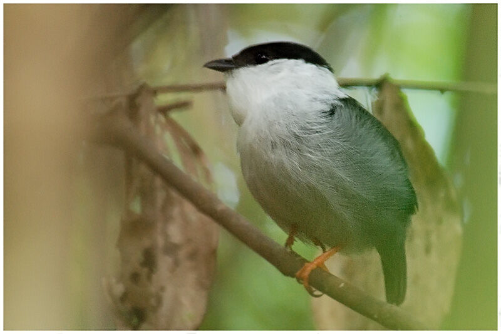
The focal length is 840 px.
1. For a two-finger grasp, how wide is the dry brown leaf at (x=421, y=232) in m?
0.04 metres.
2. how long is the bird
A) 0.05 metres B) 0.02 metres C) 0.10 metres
C)
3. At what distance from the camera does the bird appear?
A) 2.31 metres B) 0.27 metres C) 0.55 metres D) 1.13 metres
B)
